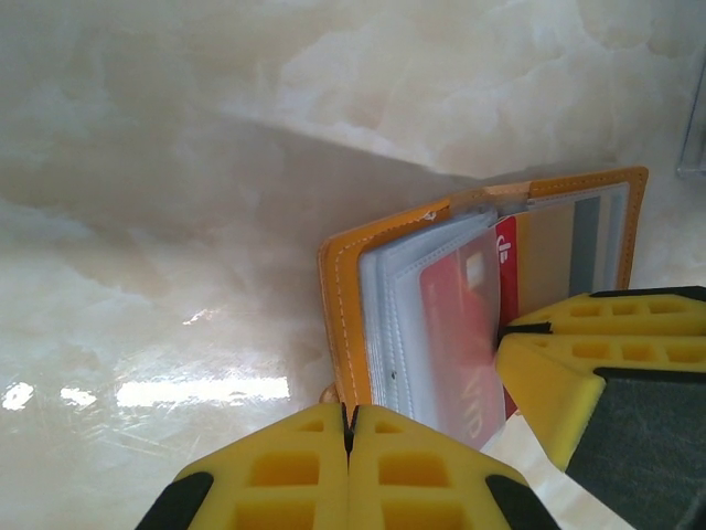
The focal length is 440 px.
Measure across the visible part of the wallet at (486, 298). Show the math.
Physical size ≈ 9.0 cm
Opposite edges: (472, 190), (503, 423)
Size in the image = √((503 − 472)² + (423 − 190)²) = 235 px
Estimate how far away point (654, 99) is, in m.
0.177
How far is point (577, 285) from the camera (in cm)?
17.8
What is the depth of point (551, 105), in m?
0.159
